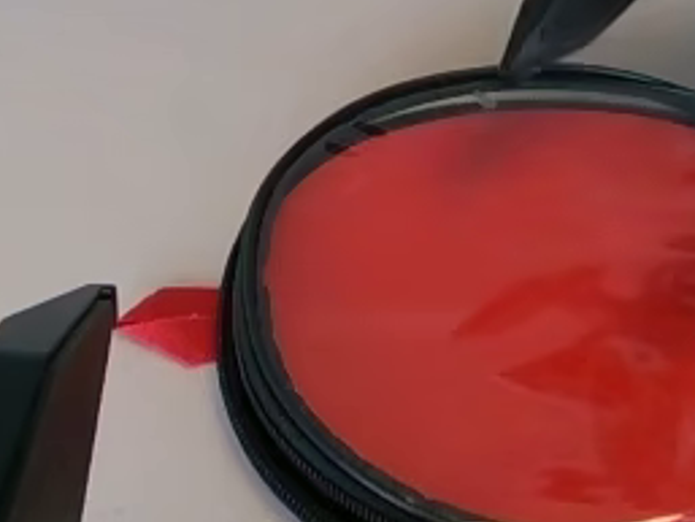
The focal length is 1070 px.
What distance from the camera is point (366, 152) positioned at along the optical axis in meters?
0.328

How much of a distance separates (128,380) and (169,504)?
0.139 feet

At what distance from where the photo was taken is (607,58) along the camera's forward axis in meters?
0.389

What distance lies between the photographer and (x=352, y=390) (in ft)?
0.898

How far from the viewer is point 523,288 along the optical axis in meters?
0.292

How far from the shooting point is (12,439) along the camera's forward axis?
9.1cm

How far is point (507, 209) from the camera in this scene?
310 mm

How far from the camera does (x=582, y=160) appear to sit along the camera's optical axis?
12.64 inches

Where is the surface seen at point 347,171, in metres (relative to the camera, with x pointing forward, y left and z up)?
(0.323, 0.000, 0.027)

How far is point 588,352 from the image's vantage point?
0.910ft

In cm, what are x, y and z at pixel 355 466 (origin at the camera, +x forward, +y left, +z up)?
(24.9, -0.2, -4.8)

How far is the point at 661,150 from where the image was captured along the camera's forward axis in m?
0.322

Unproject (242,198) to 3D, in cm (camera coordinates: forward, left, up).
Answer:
(32.8, 3.2, 1.9)
